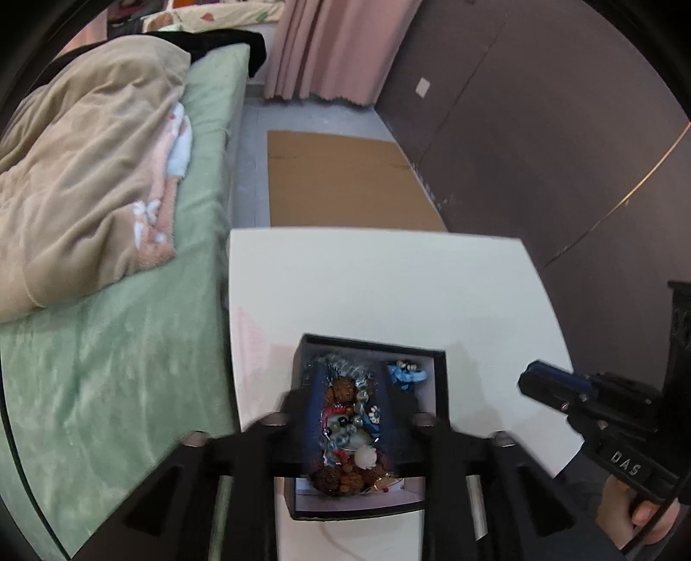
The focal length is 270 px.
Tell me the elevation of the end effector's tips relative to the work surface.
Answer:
approximately 8.6 centimetres
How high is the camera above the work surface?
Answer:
approximately 21.4 centimetres
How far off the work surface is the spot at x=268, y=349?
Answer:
approximately 0.0 centimetres
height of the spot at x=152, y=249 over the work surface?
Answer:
approximately 1.7 centimetres
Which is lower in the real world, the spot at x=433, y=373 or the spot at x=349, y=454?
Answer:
the spot at x=349, y=454
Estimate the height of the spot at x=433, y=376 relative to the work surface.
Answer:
approximately 4.8 centimetres
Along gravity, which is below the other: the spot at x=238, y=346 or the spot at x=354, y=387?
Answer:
the spot at x=238, y=346
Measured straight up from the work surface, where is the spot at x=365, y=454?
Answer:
approximately 3.0 centimetres
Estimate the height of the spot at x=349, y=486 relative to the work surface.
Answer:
approximately 2.7 centimetres
